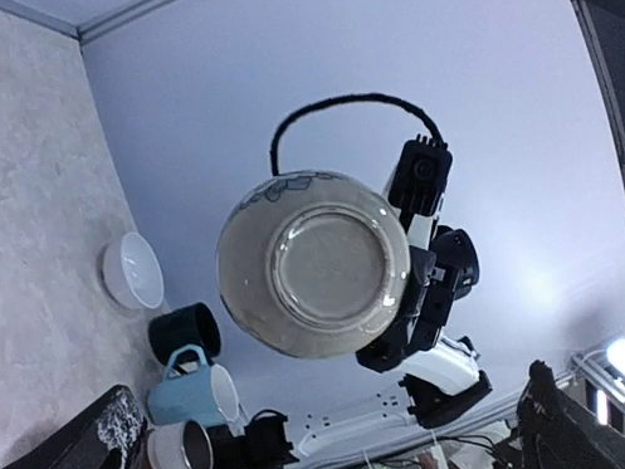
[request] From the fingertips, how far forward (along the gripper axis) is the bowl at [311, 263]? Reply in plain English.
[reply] The approach-axis offset between the TCP and the bowl at [311, 263] is 11.2 cm.
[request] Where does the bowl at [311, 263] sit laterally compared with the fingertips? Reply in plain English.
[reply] In the left-right direction, the bowl at [311, 263] is displaced from the claw by 0.6 cm to the left.
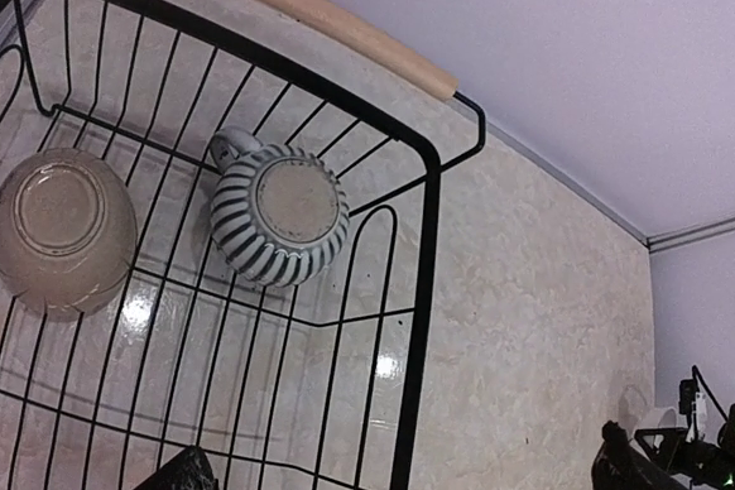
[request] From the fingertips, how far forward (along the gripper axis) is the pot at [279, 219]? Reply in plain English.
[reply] The approach-axis offset between the TCP and the pot at [279, 219] is 19.7 cm.
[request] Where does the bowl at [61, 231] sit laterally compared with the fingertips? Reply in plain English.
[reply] In the left-right direction, the bowl at [61, 231] is displaced from the claw by 19.4 cm to the left.
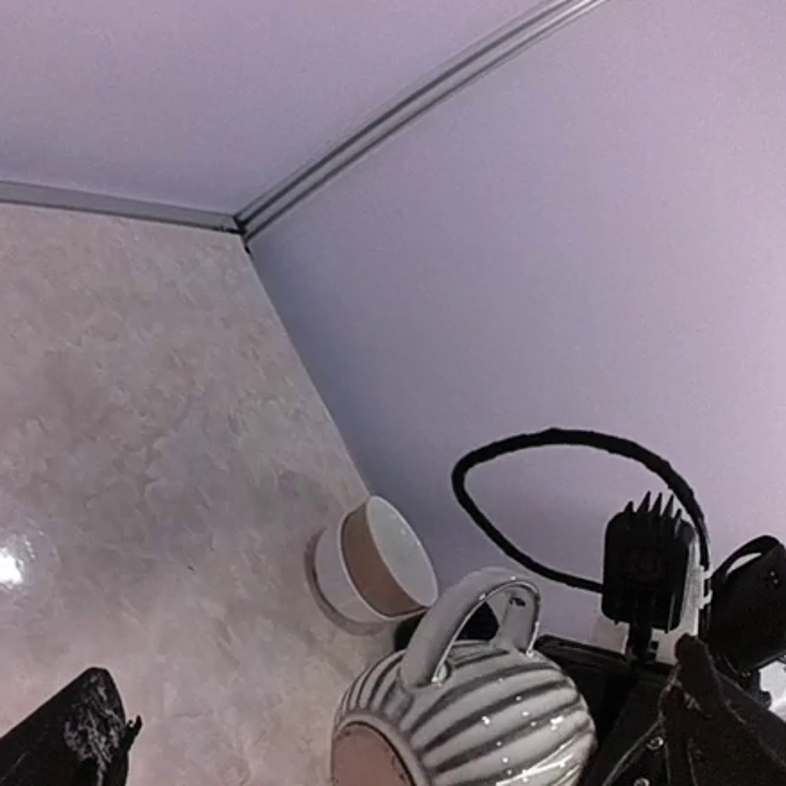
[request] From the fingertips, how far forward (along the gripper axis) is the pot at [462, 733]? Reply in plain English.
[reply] The approach-axis offset between the TCP and the pot at [462, 733] is 5.1 cm.
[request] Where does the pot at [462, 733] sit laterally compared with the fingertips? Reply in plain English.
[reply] In the left-right direction, the pot at [462, 733] is displaced from the claw by 2.4 cm to the right.
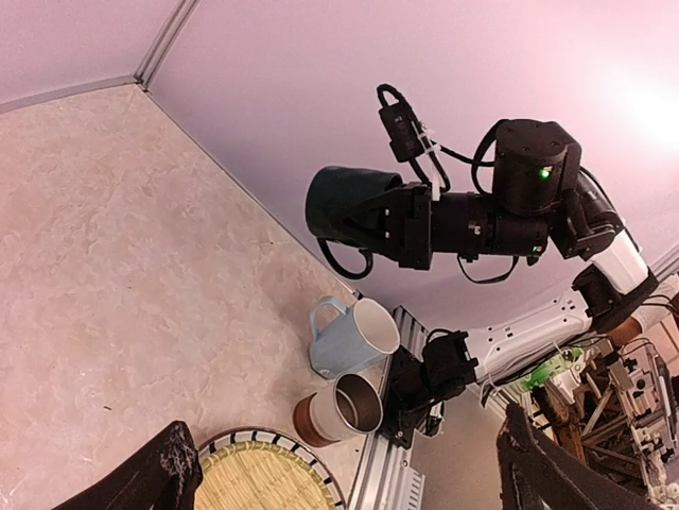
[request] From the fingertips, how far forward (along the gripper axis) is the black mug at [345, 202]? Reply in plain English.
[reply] The approach-axis offset between the TCP and the black mug at [345, 202] is 26.7 cm.
